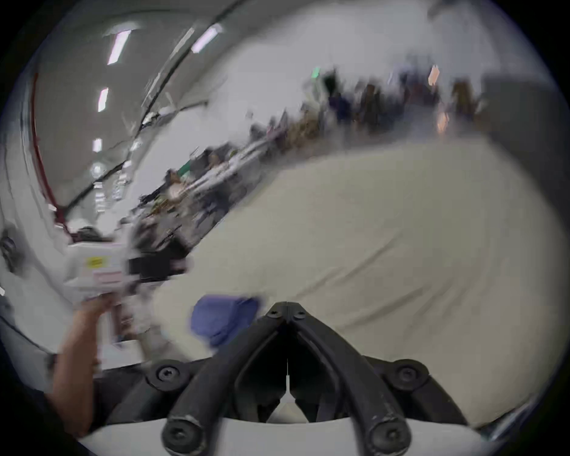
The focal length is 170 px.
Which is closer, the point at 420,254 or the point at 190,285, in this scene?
the point at 420,254

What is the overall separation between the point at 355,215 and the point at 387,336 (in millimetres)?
538

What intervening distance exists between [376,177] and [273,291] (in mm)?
942

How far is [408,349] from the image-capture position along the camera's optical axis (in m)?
0.247

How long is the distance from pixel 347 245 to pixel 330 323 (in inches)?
11.81

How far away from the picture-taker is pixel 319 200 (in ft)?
3.207

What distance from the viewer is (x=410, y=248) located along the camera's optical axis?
46.5 centimetres

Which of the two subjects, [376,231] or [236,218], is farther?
[236,218]

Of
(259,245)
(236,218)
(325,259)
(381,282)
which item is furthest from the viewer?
(236,218)

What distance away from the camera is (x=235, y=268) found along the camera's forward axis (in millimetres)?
710

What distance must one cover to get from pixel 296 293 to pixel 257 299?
129mm

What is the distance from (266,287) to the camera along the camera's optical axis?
563mm

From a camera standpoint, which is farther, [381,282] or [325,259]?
[325,259]

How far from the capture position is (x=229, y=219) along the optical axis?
1.239 meters

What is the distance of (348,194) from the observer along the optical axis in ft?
3.021

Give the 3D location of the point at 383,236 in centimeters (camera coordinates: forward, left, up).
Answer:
(56.0, -35.7, -3.2)

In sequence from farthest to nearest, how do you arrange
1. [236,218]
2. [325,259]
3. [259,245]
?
[236,218] → [259,245] → [325,259]

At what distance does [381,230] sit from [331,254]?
220mm

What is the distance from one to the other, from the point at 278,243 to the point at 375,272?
1.413 feet

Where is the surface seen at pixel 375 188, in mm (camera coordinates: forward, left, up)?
(877, -514, 224)

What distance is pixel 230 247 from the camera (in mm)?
879

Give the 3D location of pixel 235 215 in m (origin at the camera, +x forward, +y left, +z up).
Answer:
(1.280, 0.381, 0.097)

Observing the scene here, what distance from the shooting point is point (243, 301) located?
525mm
